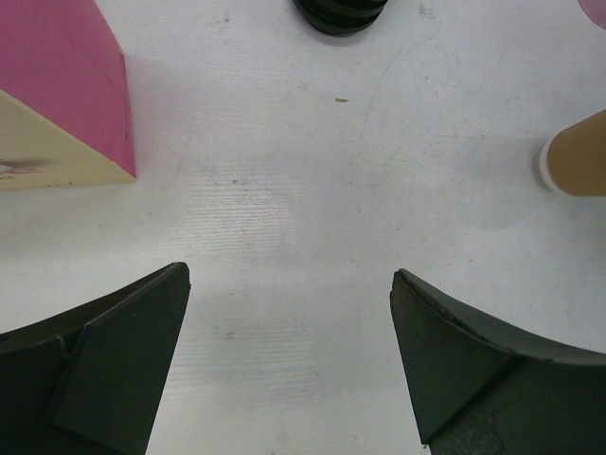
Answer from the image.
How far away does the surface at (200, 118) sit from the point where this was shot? Depth: 13in.
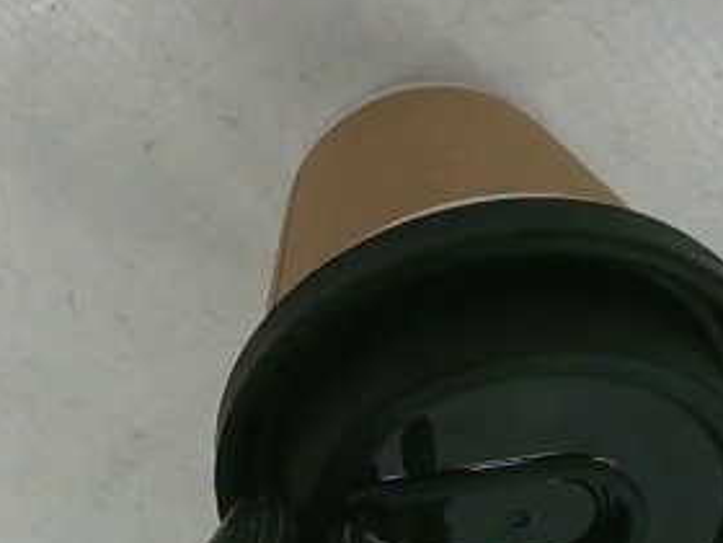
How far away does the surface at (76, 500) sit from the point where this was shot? Depth: 11in.
